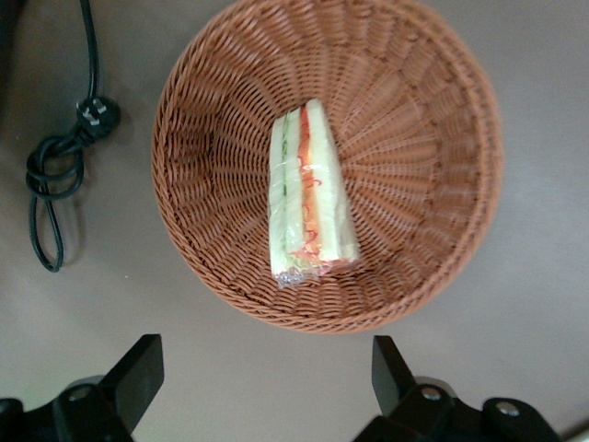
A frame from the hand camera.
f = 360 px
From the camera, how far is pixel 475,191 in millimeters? 279
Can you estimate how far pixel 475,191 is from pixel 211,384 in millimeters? 370
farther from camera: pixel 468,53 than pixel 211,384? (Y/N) N
